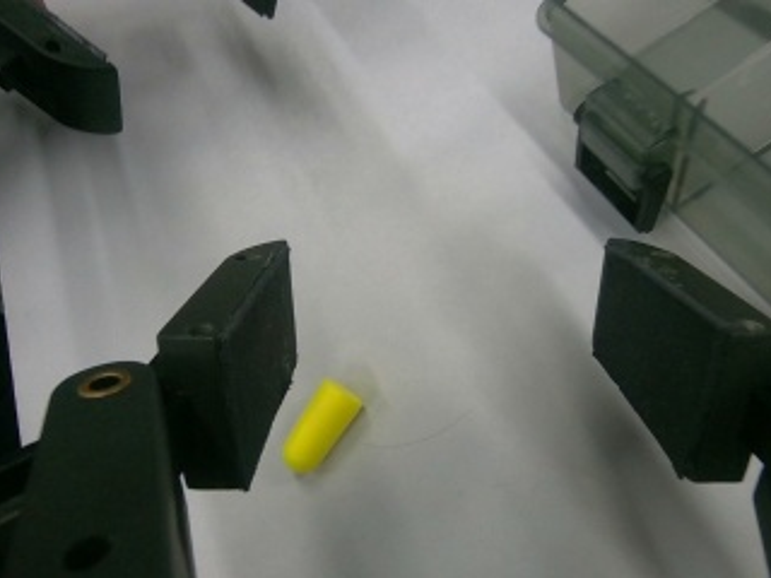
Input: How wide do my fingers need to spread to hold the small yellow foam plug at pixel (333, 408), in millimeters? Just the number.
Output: 10
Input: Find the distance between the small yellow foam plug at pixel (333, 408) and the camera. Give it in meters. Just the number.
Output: 0.132
